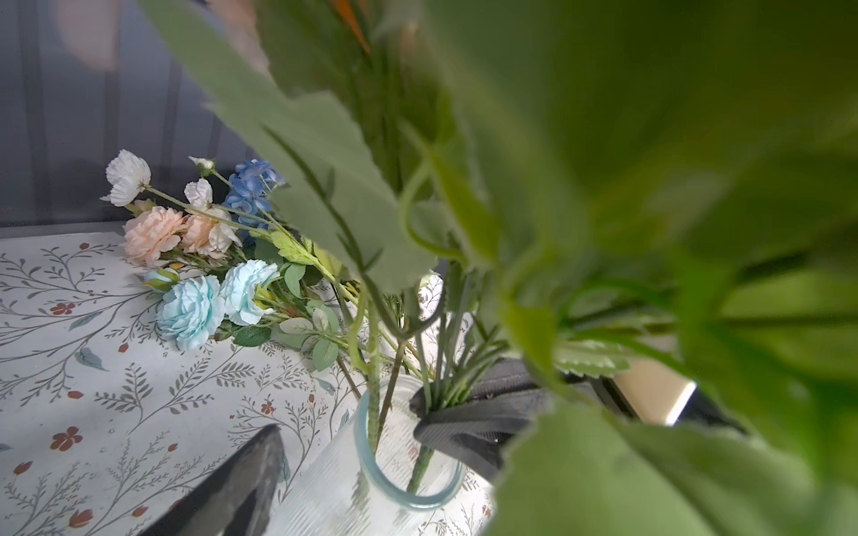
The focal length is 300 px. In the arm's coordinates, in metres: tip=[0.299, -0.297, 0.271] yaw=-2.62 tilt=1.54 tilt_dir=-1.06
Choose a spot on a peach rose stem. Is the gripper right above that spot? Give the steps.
Peach rose stem: pixel (192, 209)
Spot straight below the gripper: below the image
Offset right in the image ≈ -0.244 m
Offset up in the image ≈ 0.303 m
Image right, in the arm's axes = (cos(yaw), sin(yaw)) = (cos(-2.62), sin(-2.62)) = (-0.867, -0.498)
Image up, in the arm's axes = (-sin(yaw), cos(yaw)) = (0.498, -0.867)
Move = offset right × image right + offset up × image up = -0.244 × (-0.867, -0.498) + 0.303 × (0.498, -0.867) = (0.362, -0.141) m
New position = tip + move = (0.299, -0.297) + (0.362, -0.141) = (0.661, -0.438) m
Distance to move = √(0.362² + (-0.141)²) = 0.388 m
Lined up (within 0.02 m)? 0.388 ≥ 0.02, so no
